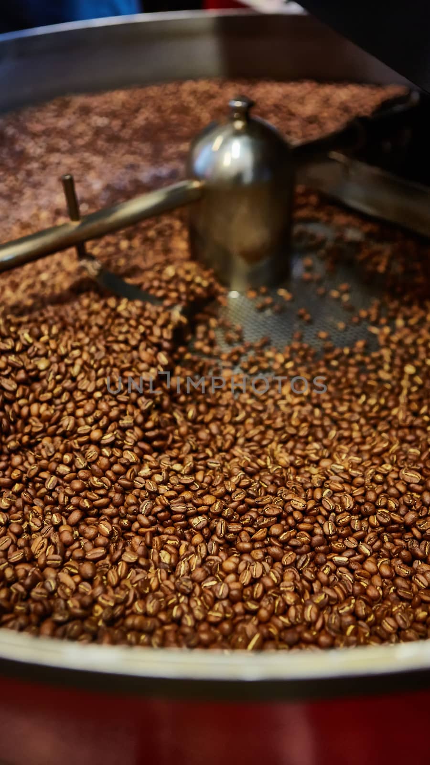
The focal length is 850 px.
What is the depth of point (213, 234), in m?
0.824
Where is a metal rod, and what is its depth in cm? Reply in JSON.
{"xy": [73, 209], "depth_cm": 74.0}
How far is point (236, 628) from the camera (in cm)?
56.1
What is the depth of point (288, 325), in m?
0.822
